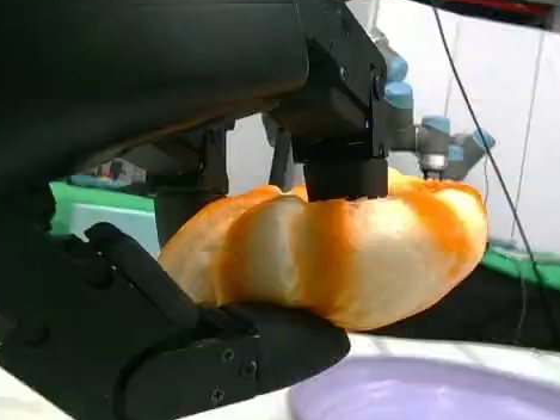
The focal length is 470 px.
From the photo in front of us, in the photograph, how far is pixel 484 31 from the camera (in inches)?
78.59

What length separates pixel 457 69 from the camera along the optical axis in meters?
1.999

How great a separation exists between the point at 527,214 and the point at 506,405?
195.6 centimetres

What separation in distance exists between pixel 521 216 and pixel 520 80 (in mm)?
600

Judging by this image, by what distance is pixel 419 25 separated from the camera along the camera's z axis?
2.000 meters

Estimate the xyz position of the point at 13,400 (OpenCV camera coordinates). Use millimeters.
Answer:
(-124, 90, 227)

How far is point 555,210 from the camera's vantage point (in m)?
1.964

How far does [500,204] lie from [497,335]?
53.47 inches

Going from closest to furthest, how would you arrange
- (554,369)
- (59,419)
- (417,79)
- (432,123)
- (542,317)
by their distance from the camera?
(59,419) < (554,369) < (542,317) < (432,123) < (417,79)

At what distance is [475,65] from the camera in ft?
6.546

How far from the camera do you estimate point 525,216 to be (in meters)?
1.969

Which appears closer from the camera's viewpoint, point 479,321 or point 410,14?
point 479,321

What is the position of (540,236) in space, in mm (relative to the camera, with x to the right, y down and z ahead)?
(1132, 117, 1959)

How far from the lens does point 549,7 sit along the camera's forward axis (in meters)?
3.872

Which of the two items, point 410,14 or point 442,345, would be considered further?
point 410,14

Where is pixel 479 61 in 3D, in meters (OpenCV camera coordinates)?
(0.871, -0.654, 1.995)

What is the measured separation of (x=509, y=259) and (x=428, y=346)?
0.385 metres

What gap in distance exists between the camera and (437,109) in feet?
6.494

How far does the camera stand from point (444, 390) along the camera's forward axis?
0.869 feet

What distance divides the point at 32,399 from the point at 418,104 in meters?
1.967

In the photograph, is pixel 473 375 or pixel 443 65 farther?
pixel 443 65

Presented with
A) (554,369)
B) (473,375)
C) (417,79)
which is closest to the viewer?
(473,375)

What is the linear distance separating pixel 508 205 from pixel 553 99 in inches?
20.57
